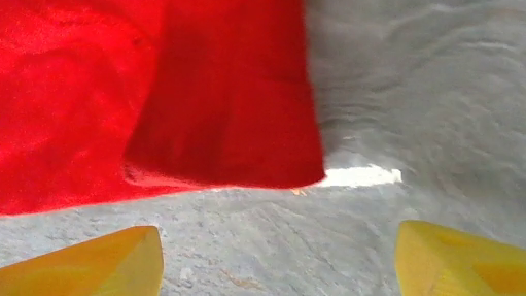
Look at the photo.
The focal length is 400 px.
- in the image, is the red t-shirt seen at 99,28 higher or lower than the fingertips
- In the image, the red t-shirt seen at 99,28 appears higher than the fingertips.
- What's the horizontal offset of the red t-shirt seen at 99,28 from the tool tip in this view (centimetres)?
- 5.2 centimetres to the left to line up with the red t-shirt seen at 99,28.
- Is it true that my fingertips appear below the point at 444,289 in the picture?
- No.
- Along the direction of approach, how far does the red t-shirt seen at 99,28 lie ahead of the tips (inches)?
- About 1.8 inches.
